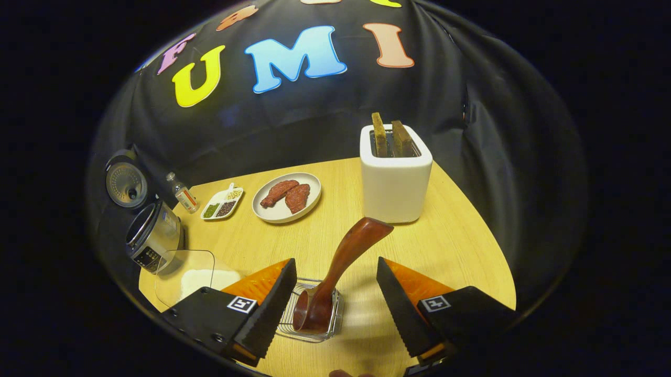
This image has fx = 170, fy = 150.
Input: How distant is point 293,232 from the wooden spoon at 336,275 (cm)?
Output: Around 23.8 cm
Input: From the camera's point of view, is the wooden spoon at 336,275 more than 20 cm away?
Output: Nope
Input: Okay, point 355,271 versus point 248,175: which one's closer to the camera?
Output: Point 355,271
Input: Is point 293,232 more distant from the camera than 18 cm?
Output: Yep
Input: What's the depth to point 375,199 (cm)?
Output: Around 28.6 cm
